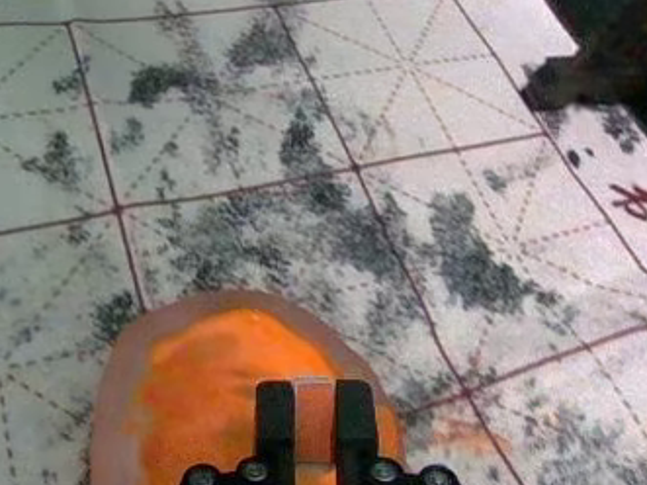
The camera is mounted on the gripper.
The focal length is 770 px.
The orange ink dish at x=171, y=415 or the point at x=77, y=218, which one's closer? That would be the orange ink dish at x=171, y=415.
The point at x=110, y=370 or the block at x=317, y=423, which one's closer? That would be the block at x=317, y=423.
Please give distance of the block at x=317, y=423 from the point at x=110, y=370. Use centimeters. Around 10.2 centimeters, point to point.
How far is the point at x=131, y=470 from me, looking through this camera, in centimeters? Close to 22.1 centimeters.
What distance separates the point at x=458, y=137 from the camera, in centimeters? Looks like 33.8 centimeters.
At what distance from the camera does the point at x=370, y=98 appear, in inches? The point at x=370, y=98 sits about 13.3 inches away.
